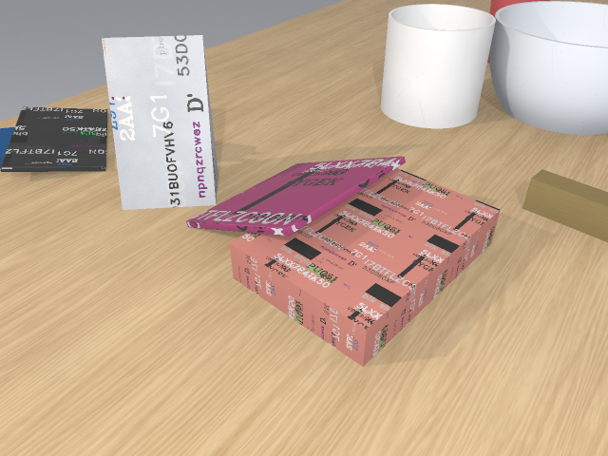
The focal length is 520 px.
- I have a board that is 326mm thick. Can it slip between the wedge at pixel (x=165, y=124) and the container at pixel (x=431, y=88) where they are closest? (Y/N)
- N
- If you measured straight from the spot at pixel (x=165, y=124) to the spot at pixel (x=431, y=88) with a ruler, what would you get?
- 234mm
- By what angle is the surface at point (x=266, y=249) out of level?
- 0 degrees
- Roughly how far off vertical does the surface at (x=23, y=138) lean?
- 81 degrees
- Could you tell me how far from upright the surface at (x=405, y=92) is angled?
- 0 degrees
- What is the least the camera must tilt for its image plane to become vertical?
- 36 degrees
